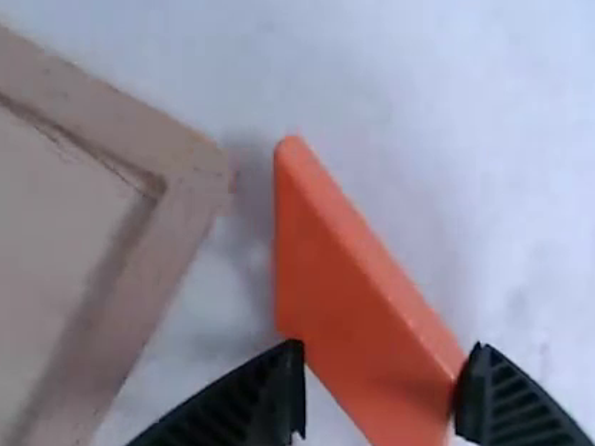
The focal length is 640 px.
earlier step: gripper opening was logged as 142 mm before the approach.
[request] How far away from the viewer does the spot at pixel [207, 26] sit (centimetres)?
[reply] 11.4 centimetres.
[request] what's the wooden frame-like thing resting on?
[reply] it's resting on a pale, whitish surface.
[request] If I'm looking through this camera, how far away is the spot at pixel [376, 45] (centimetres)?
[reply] 11.5 centimetres.
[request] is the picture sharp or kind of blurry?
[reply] it's kind of blurry, with soft edges and not much fine detail.
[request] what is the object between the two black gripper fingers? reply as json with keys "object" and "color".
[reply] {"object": "flat slanted block", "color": "orange"}
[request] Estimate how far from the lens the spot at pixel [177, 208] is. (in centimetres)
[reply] 11.6 centimetres.
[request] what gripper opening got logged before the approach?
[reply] 142 mm
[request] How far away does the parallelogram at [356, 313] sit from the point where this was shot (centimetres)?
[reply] 11.0 centimetres.
